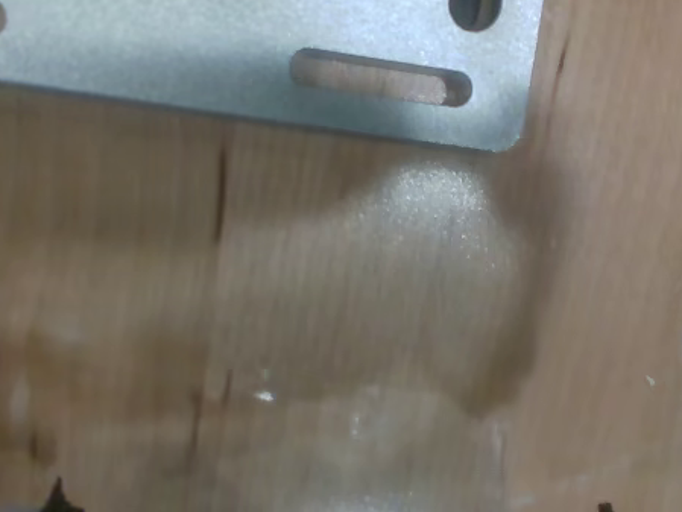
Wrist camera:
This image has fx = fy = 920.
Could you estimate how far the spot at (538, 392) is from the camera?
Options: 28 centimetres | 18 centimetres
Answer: 18 centimetres
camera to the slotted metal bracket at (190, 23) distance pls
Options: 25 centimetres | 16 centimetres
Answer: 16 centimetres
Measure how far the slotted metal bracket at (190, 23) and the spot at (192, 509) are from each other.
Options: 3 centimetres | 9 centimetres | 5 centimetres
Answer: 9 centimetres
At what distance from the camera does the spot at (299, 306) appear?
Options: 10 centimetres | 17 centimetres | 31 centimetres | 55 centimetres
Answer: 17 centimetres
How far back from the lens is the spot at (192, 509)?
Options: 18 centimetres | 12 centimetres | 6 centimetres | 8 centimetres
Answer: 18 centimetres
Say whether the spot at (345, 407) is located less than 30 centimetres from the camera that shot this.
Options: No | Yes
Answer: Yes
